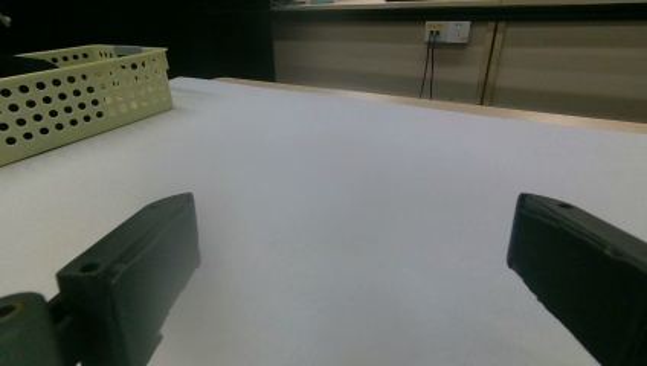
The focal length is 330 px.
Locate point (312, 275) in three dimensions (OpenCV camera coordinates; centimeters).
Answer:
(-0.6, 5.3, 19.3)

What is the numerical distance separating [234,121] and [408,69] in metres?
1.256

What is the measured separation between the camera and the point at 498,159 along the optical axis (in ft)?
0.981

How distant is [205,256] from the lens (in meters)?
0.212

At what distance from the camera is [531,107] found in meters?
1.327

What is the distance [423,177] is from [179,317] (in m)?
0.206

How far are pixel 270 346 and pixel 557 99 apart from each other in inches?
59.50

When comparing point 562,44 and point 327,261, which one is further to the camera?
point 562,44

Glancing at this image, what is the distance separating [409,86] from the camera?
59.91 inches

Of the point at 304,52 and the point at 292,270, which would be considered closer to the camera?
the point at 292,270

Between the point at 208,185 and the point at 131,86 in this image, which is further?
the point at 131,86

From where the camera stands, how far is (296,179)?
28.9 cm

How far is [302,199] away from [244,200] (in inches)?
1.83

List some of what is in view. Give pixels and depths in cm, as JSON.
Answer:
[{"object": "basket", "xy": [84, 95], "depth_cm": 38.5}]

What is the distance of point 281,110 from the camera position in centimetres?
44.9

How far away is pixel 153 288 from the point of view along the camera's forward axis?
7.0 cm

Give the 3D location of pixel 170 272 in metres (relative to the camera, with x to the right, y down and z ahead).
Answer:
(-0.035, 0.021, 0.077)

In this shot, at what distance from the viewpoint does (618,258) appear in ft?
0.208
